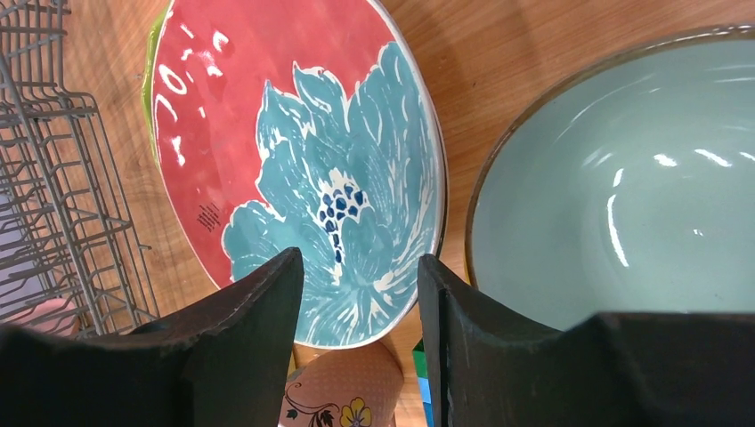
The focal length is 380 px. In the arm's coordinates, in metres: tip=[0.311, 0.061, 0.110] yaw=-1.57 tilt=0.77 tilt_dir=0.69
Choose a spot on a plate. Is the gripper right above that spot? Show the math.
Plate: at (303, 157)
Spot straight below the gripper: (401, 230)
Offset right in the image ≈ -0.066 m
Offset up in the image ≈ 0.027 m
Image right, in the arm's axes = (cos(yaw), sin(yaw)) = (cos(-1.57), sin(-1.57)) = (0.001, -1.000)
Image up, in the arm's axes = (-sin(yaw), cos(yaw)) = (1.000, 0.001)
Move = offset right × image right + offset up × image up = -0.066 × (0.001, -1.000) + 0.027 × (1.000, 0.001) = (0.027, 0.066) m
New position = tip + move = (0.311, 0.061) + (0.027, 0.066) = (0.338, 0.127) m
Length of the move = √(0.027² + 0.066²) = 0.071 m
Lined up (within 0.02 m)? 0.071 ≥ 0.02, so no
